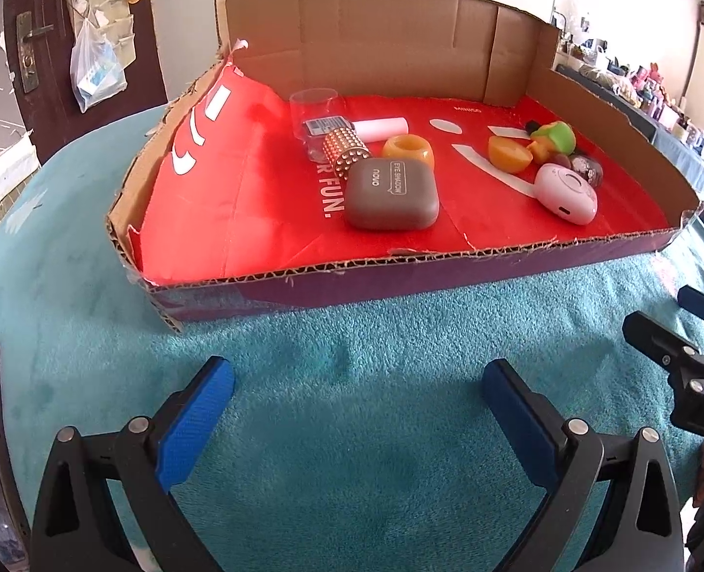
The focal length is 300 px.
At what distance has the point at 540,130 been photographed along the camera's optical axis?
0.196 m

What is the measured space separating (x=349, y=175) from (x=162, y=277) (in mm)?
108

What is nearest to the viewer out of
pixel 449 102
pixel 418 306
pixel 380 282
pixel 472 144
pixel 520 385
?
pixel 520 385

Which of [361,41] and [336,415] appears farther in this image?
[361,41]

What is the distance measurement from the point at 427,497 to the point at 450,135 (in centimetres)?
25.7

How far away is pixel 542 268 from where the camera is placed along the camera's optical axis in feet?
0.424

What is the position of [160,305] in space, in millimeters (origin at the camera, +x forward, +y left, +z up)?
(99, 73, -8)

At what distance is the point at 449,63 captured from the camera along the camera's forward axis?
25.5 cm

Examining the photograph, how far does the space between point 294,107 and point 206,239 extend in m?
0.138

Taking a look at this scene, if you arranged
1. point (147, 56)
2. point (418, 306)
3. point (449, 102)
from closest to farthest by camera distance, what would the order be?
point (418, 306)
point (449, 102)
point (147, 56)

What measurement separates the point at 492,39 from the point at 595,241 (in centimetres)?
28.9

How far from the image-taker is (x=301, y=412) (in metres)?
0.102

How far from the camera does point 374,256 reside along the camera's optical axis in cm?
14.3

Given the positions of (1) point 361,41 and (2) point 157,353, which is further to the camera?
(1) point 361,41

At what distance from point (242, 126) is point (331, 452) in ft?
0.690

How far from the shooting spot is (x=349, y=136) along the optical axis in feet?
0.574

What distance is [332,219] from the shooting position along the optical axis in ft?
0.523

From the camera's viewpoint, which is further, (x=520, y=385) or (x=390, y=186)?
(x=390, y=186)

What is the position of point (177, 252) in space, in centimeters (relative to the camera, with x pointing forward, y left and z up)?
(10.9, 7.2, 1.3)

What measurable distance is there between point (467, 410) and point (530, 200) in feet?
0.508

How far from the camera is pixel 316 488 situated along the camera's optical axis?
8.6 cm

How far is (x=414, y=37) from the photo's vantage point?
0.751 ft

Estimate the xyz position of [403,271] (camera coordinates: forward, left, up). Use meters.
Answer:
(0.100, -0.017, 0.005)
